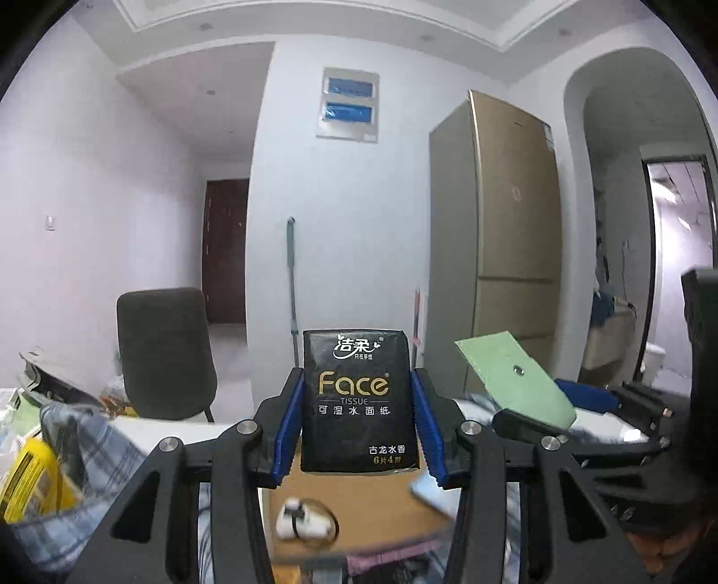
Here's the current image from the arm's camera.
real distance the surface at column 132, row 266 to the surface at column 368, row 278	2.09 m.
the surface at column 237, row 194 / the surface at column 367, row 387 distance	4.15 m.
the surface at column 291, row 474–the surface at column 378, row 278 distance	1.19 m.
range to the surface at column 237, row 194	3.50 m.
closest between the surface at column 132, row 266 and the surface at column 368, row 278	The surface at column 368, row 278.
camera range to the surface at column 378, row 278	1.41 m.
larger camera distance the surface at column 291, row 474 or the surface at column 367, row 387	The surface at column 291, row 474.
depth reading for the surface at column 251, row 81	1.54 m.
